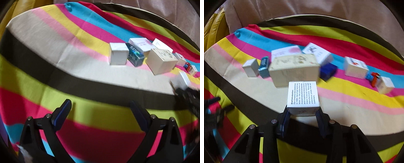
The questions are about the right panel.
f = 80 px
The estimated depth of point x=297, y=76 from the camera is 14.8 centimetres.
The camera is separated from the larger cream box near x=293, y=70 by 13.8 centimetres.
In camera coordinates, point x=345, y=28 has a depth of 16.4 centimetres.
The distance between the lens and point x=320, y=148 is 8.9 centimetres.
